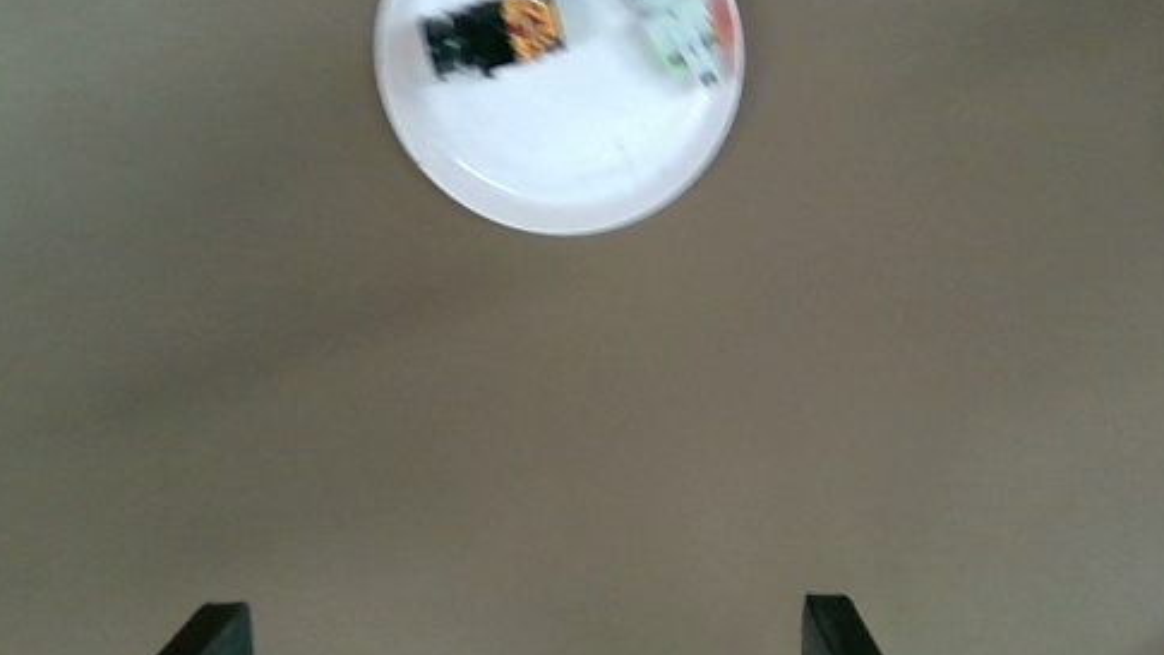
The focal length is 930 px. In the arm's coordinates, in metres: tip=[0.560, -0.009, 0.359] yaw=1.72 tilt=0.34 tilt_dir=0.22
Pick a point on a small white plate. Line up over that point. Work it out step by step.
Small white plate: pixel (582, 137)
Spot straight below the gripper: (553, 99)
Error right in the image ≈ 0.015 m
Error up in the image ≈ -0.021 m
Image right, in the arm's axes = (cos(yaw), sin(yaw)) = (cos(1.72), sin(1.72)) = (-0.149, 0.989)
Image up, in the arm's axes = (-sin(yaw), cos(yaw)) = (-0.989, -0.149)
Move = error right × image right + error up × image up = 0.015 × (-0.149, 0.989) + (-0.021) × (-0.989, -0.149) = (0.019, 0.018) m
Target = tip + move = (0.560, -0.009) + (0.019, 0.018) = (0.579, 0.009) m
Distance to move = √(0.019² + 0.018²) = 0.026 m
Already lined up (within 0.02 m)? 0.026 ≥ 0.02, so no
